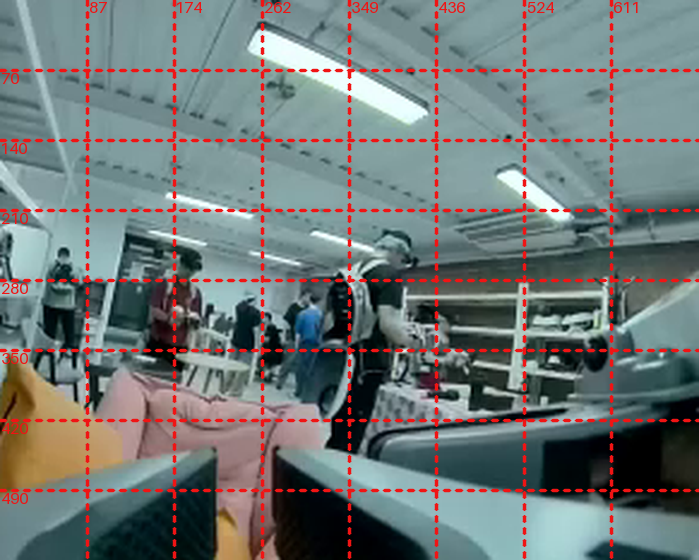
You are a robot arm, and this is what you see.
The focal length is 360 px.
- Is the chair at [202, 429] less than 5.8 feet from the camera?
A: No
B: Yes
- B
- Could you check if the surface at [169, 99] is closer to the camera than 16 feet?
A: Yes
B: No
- A
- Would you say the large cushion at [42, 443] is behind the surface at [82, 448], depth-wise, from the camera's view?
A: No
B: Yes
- A
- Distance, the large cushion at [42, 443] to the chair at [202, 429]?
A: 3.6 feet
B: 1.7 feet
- B
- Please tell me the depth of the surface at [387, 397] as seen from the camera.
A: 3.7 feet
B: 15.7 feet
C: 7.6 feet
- C
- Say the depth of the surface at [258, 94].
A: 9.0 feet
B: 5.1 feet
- A
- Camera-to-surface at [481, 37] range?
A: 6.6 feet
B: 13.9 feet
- A
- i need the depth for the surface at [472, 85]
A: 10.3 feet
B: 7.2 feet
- B
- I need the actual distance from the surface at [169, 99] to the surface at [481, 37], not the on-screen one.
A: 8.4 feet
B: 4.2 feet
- A
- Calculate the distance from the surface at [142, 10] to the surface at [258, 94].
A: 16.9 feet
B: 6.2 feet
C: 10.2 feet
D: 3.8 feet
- D
